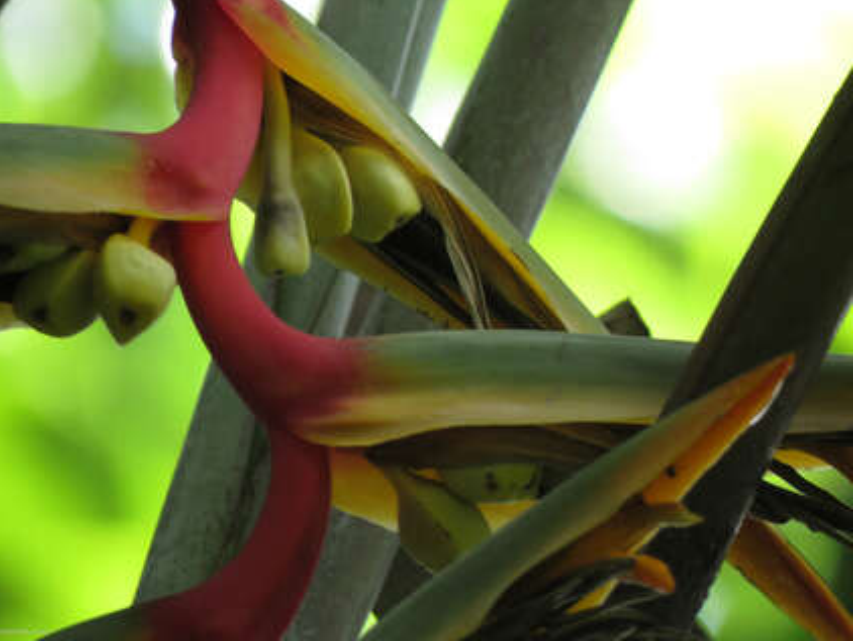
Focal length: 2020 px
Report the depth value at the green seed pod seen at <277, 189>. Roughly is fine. 14in.
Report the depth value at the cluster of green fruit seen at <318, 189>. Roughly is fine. 14in.
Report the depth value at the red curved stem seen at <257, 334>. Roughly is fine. 13in.
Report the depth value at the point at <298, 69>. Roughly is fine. 14in.
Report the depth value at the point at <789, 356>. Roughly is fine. 11in.
